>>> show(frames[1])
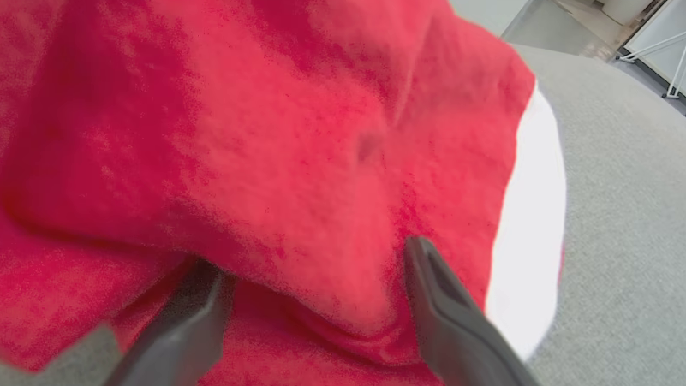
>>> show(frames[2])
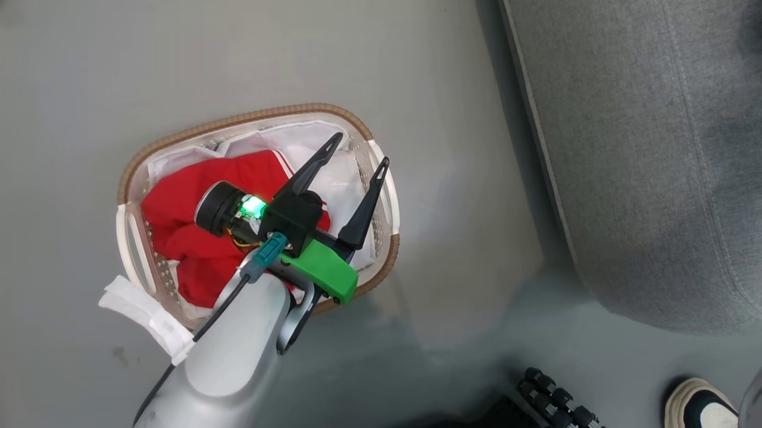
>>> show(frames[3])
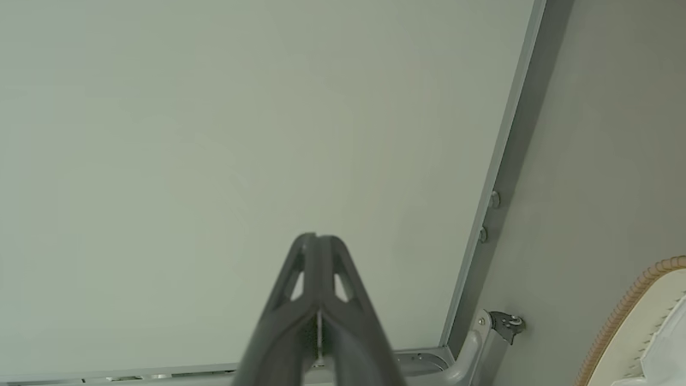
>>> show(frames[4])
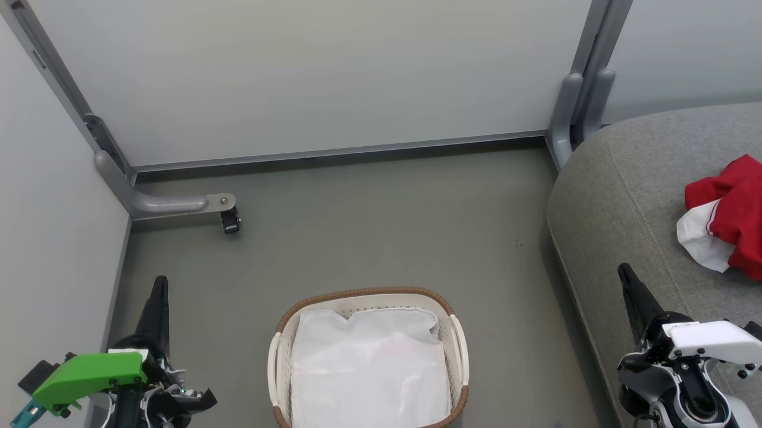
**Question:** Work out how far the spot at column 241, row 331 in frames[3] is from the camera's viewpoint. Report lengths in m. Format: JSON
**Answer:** {"result_m": 0.88}

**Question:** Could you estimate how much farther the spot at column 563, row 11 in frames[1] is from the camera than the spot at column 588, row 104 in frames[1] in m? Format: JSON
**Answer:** {"result_m": 3.21}

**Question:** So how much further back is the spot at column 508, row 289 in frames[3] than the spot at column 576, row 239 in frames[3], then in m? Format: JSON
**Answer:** {"result_m": 0.19}

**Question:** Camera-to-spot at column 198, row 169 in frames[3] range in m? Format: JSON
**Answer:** {"result_m": 0.69}

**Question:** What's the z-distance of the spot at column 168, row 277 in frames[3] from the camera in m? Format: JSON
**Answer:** {"result_m": 0.78}

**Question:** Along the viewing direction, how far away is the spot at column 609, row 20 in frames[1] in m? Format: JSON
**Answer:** {"result_m": 4.04}

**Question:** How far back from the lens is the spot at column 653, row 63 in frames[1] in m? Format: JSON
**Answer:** {"result_m": 3.18}

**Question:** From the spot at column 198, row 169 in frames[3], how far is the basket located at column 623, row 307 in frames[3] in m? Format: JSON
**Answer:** {"result_m": 0.60}

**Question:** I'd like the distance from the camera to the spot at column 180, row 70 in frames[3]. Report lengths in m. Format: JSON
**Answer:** {"result_m": 0.61}

